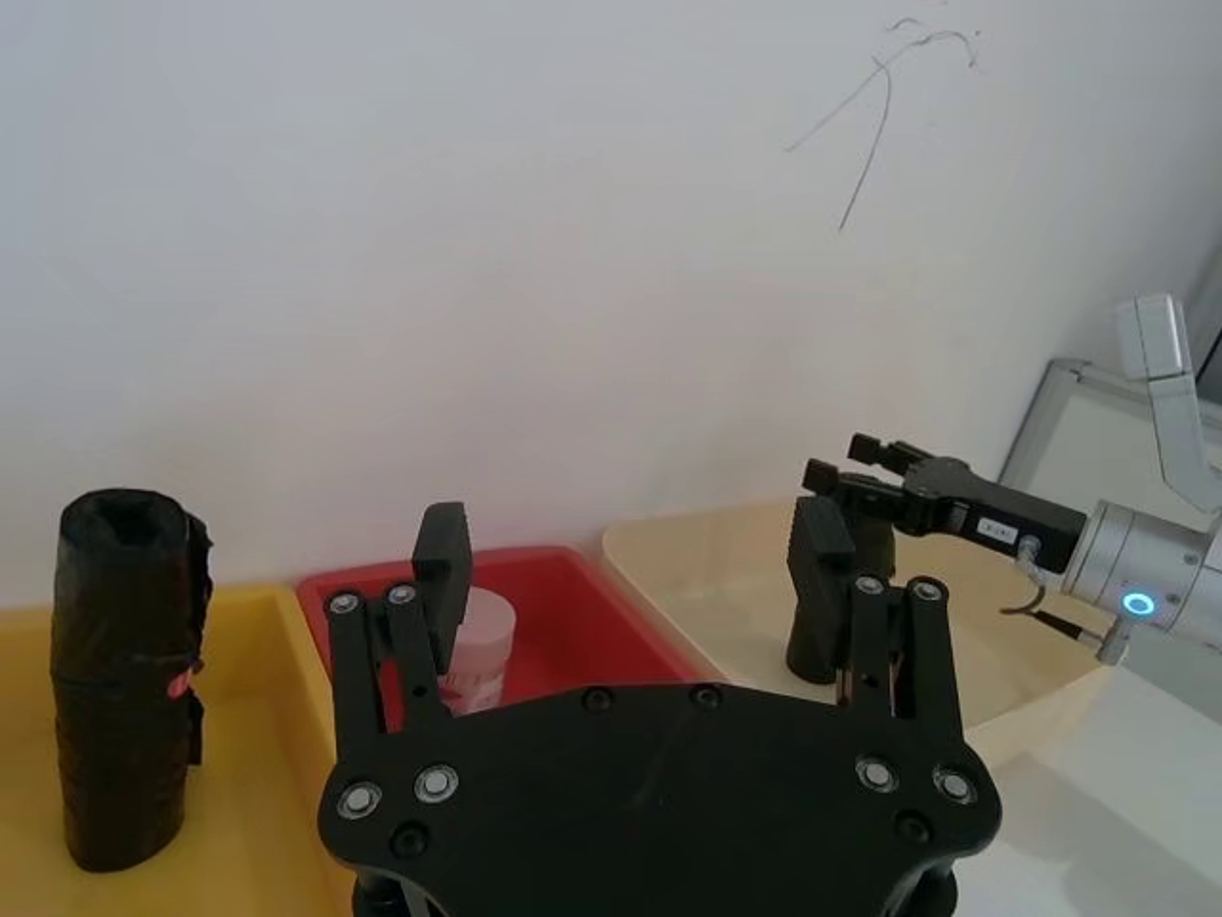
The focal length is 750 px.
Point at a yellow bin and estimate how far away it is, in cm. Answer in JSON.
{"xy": [249, 858], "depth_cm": 33.9}
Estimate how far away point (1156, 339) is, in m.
0.360
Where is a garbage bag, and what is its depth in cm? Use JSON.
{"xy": [134, 587], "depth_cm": 27.6}
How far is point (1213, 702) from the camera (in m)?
0.732
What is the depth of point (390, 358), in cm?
39.3
